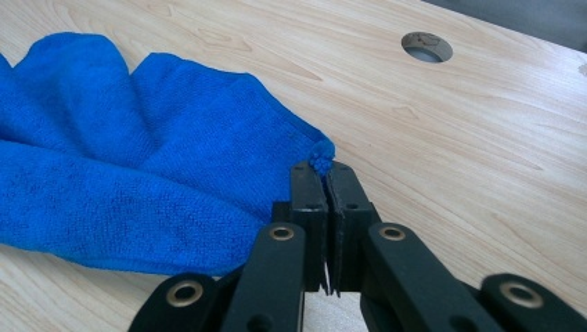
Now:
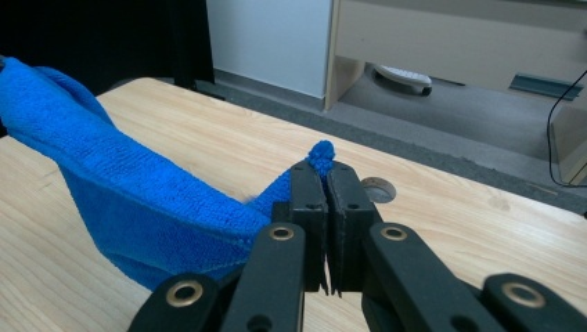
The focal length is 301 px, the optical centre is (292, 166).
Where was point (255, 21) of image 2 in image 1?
out of view
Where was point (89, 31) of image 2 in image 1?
out of view
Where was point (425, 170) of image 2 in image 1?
[491, 29]
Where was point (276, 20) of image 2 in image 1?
out of view
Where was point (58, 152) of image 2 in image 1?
moved
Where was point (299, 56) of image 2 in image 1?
out of view
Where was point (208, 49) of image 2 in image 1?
out of view
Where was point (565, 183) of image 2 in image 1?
out of view
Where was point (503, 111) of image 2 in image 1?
[545, 15]
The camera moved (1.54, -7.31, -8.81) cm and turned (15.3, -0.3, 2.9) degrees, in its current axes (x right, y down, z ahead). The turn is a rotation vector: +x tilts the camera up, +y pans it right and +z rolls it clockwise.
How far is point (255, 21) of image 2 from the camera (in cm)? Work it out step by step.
In image 1: out of view, so can't triangulate
Depth ≈ 162.2 cm
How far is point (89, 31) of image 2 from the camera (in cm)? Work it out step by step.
In image 1: out of view, so can't triangulate
Depth ≈ 132.4 cm
